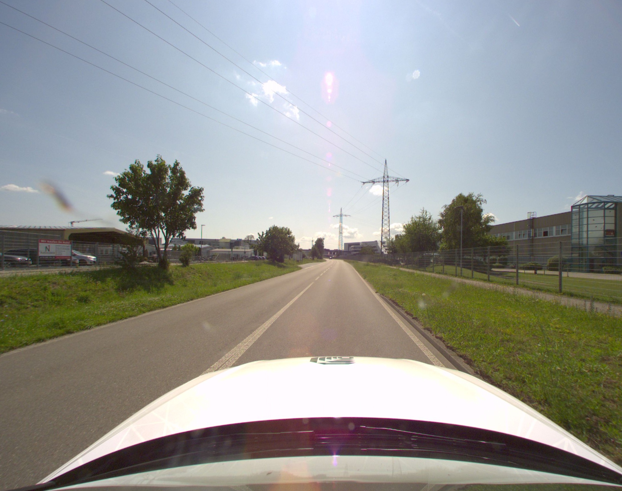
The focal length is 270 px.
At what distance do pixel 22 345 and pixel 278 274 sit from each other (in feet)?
59.5

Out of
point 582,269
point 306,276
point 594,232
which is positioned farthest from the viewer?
point 594,232

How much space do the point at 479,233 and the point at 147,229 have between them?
3319cm

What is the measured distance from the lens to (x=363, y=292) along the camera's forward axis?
37.4 feet

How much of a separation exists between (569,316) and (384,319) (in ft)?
13.9

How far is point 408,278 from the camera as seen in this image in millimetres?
17173

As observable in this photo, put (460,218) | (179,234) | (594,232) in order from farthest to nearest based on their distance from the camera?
(594,232) → (460,218) → (179,234)

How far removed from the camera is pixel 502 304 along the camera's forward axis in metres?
6.85

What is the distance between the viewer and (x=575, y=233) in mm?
41065

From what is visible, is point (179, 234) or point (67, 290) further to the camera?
point (179, 234)

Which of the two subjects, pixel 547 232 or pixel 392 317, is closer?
pixel 392 317

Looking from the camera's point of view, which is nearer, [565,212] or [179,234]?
[179,234]

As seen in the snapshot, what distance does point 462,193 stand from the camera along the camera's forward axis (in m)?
35.6

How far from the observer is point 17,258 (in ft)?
60.5

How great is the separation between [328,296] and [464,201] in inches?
1031

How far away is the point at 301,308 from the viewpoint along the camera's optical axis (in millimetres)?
7924

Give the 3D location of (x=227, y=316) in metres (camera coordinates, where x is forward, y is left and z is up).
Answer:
(7.17, 2.19, -1.86)

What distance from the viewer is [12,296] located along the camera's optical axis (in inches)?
317

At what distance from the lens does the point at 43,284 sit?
9.19m

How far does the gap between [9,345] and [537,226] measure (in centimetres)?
6835

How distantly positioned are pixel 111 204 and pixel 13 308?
9285 millimetres

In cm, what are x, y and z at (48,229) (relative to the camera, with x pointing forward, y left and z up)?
(3298, 3014, 174)

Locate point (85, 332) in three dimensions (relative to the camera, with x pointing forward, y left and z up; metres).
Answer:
(5.86, 4.69, -1.82)
